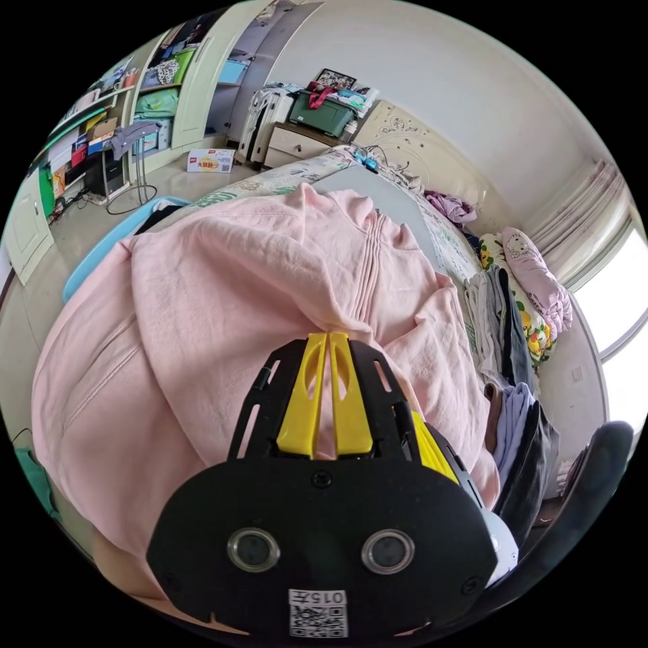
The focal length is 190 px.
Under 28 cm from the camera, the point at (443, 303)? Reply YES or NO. NO
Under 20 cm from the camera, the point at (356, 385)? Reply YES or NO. YES
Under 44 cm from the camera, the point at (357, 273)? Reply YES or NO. YES
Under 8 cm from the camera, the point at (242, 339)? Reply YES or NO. NO
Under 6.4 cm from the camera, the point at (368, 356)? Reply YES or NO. NO
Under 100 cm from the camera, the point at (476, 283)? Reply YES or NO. YES
